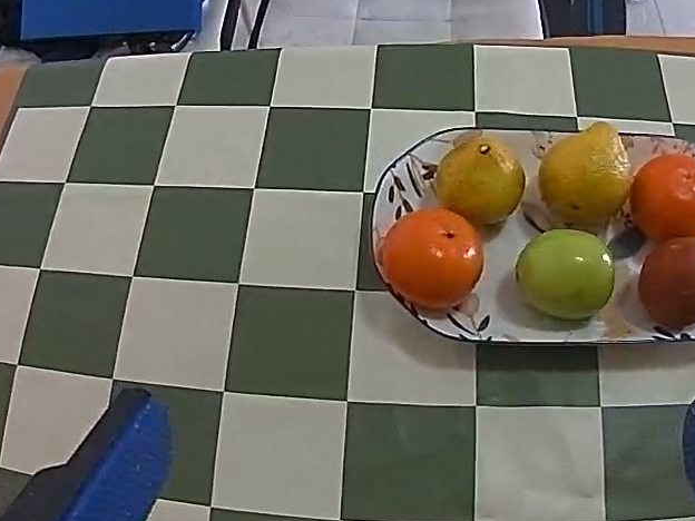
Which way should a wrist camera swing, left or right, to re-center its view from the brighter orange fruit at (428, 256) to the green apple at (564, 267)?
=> Right.
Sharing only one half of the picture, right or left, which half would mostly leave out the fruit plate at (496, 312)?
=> Left.
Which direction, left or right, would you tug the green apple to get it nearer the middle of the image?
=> Left.
